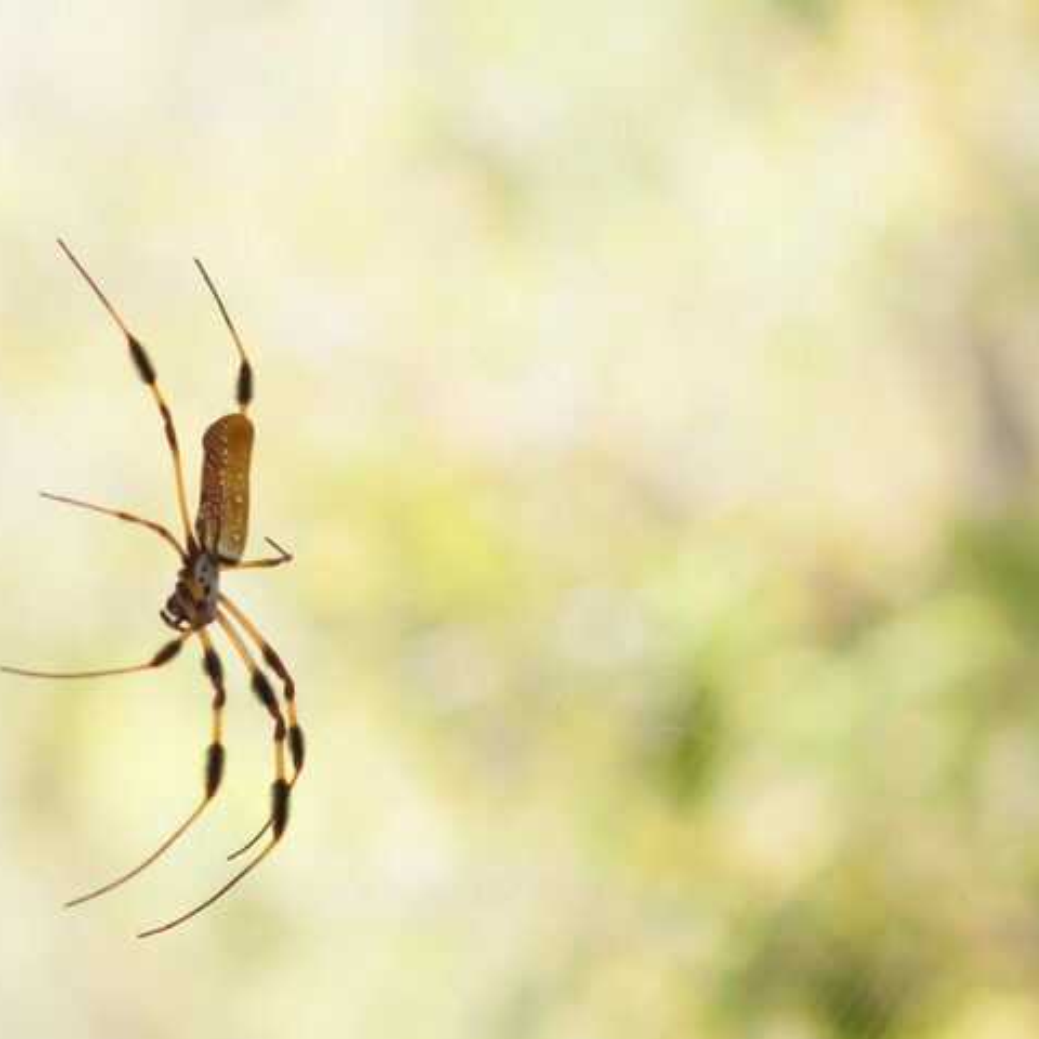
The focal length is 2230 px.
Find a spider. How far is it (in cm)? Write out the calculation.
Position in the image: (206, 592)
Endpoints: (193, 265), (226, 890)
Apparent size = √((226 − 193)² + (890 − 265)²) = 626 px
Actual size ≈ 8.5 cm
Distance from the camera = focal length × actual size ÷ apparent size = 2230 × 8.5 ÷ 626 = 30.3 cm
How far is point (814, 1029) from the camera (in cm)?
44.5
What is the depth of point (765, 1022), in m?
0.440
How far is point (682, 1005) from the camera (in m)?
0.450
